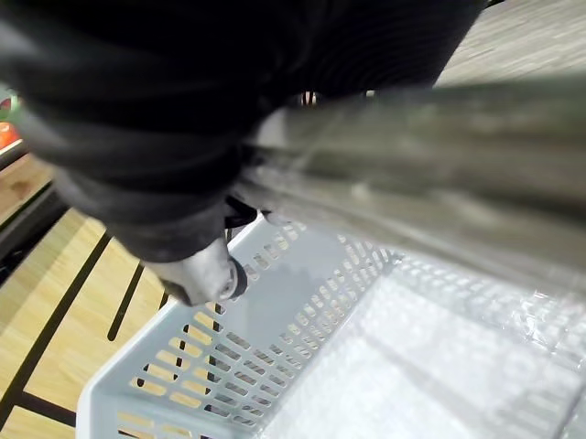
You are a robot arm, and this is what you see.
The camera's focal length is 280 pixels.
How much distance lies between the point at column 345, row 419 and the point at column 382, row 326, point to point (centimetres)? Around 9 cm.
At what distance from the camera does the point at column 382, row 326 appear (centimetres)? Around 29 cm.
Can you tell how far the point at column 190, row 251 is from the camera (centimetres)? Around 9 cm.
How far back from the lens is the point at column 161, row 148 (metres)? Around 0.06 m.
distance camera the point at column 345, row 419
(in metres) Around 0.26 m.
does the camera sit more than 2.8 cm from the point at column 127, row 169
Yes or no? Yes.
